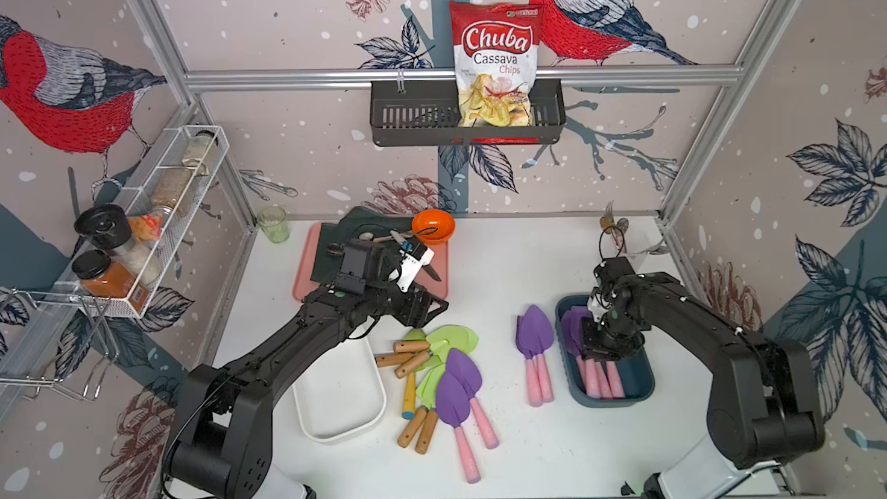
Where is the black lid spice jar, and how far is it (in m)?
(107, 225), 0.629 m
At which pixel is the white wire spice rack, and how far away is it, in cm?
(125, 282), 64.2 cm
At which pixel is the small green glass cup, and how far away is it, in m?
(273, 219), 1.180 m
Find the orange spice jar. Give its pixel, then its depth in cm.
(99, 274), 60.2 cm
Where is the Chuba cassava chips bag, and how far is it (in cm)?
(494, 46), 83.4 cm
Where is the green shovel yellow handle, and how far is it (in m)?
(407, 411), 0.848 m
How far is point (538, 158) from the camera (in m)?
1.16
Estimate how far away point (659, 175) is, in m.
1.21
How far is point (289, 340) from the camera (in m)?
0.54
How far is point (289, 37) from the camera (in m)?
0.92
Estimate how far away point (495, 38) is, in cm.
82.6
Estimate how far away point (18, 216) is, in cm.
60.5
